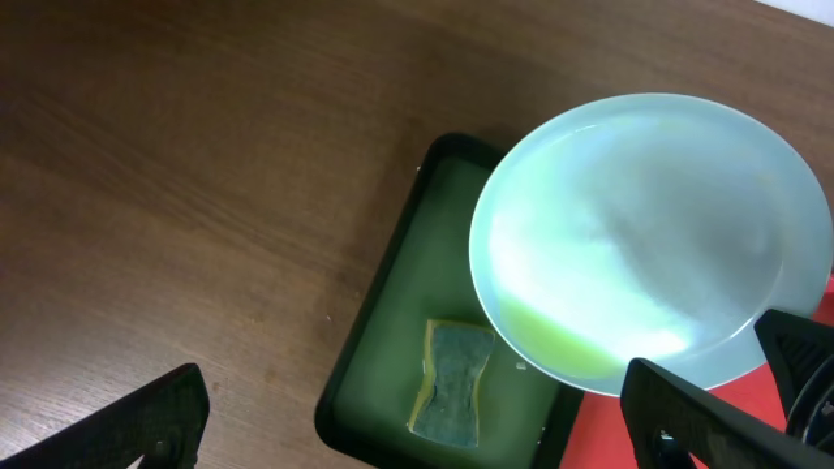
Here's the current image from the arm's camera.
Prompt: What forward advance puts the fingertips level with the sponge at (459,343)?
A) 19.7 cm
B) 32.7 cm
Response: A

Prompt: In order to align with the sponge at (459,343), should the arm translate left or right?
A) right
B) left
Response: A

Prompt: Q: lateral offset of the dark green tray at (421,292) from the end effector's fingertips.
Response: right 0.3 cm

Prompt: The dark green tray at (421,292): still ahead of the fingertips after they advance 31 cm in the direction they face?
A) No
B) Yes
Response: A

